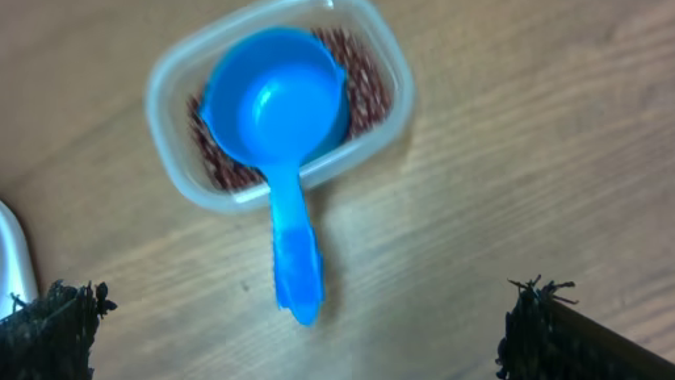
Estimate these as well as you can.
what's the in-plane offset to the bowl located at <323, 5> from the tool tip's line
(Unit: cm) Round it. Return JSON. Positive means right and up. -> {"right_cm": 1, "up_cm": 5}
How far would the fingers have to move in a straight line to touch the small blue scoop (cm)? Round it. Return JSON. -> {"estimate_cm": 22}
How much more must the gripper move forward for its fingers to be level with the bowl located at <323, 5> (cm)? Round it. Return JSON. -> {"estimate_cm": 23}
